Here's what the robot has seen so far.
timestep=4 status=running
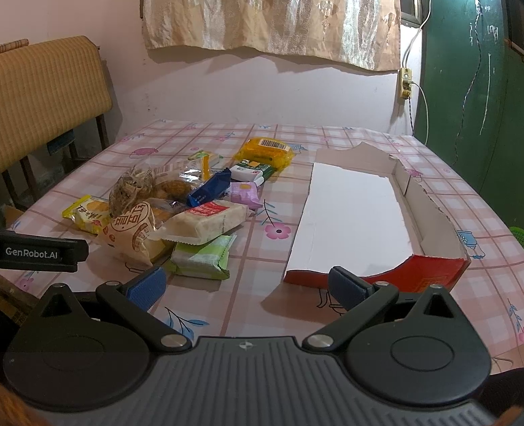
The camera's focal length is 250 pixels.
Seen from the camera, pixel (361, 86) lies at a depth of 1000 mm.
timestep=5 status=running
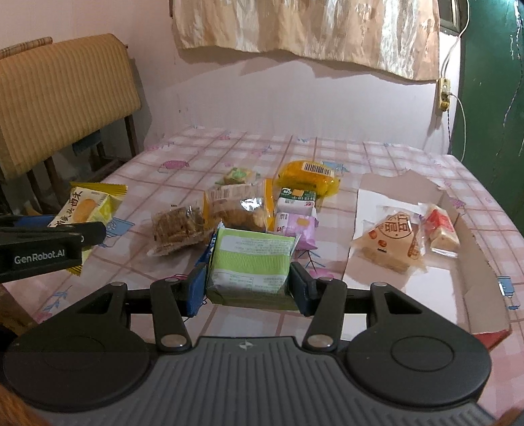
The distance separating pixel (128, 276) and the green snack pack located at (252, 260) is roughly 215 mm.
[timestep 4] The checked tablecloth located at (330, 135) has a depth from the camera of 573 mm.
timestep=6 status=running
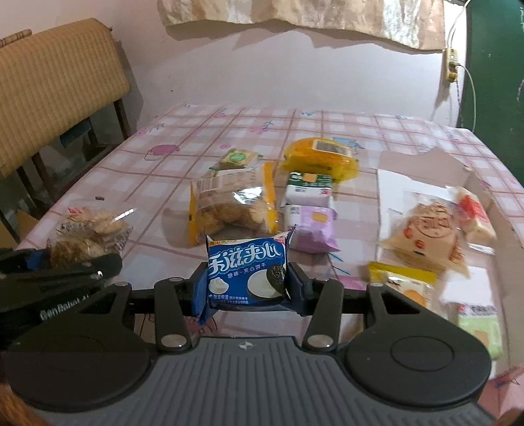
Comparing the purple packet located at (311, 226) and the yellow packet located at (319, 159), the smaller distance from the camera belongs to the purple packet.
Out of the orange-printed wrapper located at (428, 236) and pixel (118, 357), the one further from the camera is the orange-printed wrapper located at (428, 236).
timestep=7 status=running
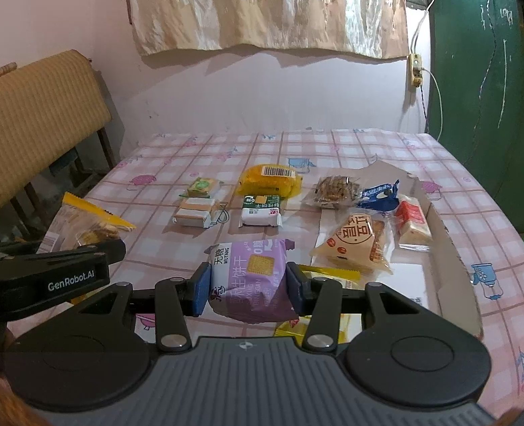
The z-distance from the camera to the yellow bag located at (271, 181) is 359 mm.
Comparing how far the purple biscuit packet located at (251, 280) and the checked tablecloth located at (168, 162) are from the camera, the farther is the checked tablecloth.
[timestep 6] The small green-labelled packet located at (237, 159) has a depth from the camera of 345 mm.
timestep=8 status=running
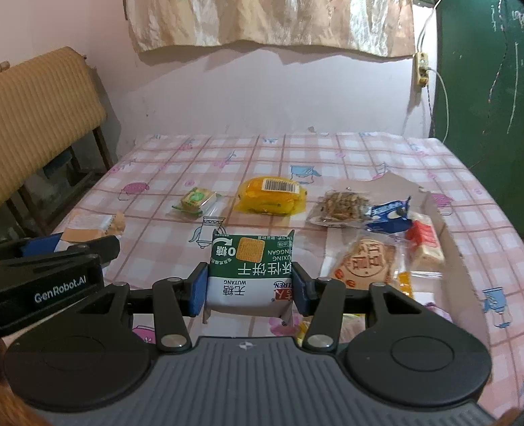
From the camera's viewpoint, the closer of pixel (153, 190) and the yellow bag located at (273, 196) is the yellow bag located at (273, 196).
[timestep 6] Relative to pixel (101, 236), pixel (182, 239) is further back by 94 mm.
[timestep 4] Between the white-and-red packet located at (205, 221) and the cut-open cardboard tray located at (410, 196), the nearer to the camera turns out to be the white-and-red packet.
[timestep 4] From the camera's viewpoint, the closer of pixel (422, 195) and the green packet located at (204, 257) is the green packet located at (204, 257).
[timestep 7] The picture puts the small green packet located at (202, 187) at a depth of 399 mm.
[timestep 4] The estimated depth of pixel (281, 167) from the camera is 404 mm.
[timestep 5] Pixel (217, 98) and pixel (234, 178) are 843 mm apart.
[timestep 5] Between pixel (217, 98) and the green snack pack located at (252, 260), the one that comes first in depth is the green snack pack located at (252, 260).
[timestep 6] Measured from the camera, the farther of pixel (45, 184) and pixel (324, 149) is pixel (45, 184).
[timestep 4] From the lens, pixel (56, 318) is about 50 mm away.
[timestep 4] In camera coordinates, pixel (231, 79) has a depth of 1027 mm.
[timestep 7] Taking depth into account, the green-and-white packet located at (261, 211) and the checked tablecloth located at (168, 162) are 305 mm apart.
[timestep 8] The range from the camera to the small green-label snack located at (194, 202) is 358 mm.
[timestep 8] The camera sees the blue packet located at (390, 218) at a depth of 277 mm.
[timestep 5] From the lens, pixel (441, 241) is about 261 mm away.
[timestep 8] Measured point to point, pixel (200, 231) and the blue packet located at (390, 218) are 250 mm apart.
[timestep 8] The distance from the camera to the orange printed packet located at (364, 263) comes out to 217 mm.
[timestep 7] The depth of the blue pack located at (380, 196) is 310 mm.
